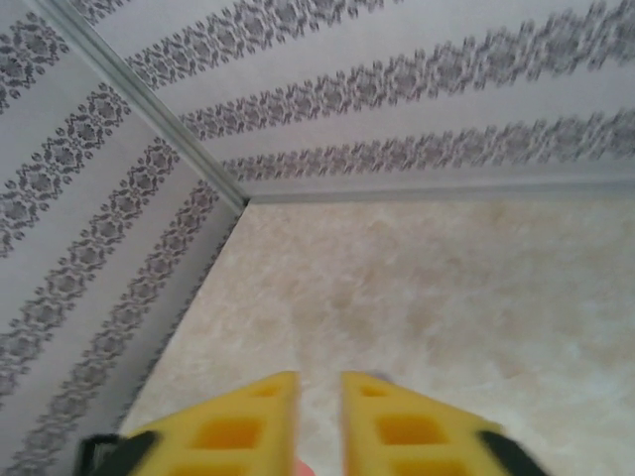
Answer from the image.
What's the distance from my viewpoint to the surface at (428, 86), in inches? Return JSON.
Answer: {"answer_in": 20.3}
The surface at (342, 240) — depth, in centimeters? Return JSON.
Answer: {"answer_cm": 69.8}
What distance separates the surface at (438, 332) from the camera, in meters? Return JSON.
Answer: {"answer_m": 0.510}
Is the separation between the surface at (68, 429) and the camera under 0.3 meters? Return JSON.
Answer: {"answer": false}
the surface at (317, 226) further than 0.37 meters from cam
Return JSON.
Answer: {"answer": true}
